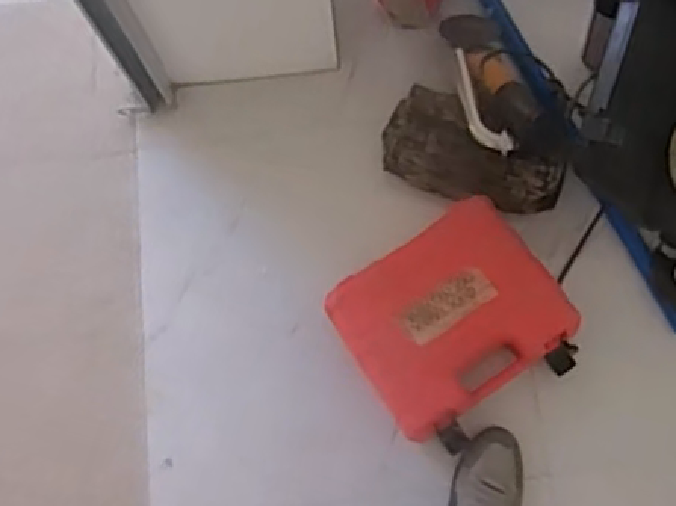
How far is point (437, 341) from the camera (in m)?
1.207
